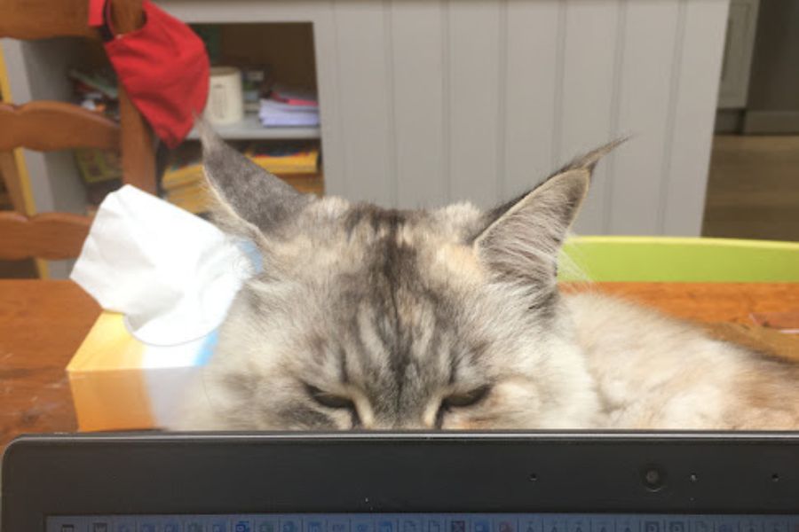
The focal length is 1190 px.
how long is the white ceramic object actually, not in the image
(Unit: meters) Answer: 0.09 m
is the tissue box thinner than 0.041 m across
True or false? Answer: false
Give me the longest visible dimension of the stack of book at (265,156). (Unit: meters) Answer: 0.25 m
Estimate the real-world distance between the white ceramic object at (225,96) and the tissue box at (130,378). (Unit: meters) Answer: 1.04 m
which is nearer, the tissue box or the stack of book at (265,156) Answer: the tissue box
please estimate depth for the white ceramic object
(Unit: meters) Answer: 1.83 m
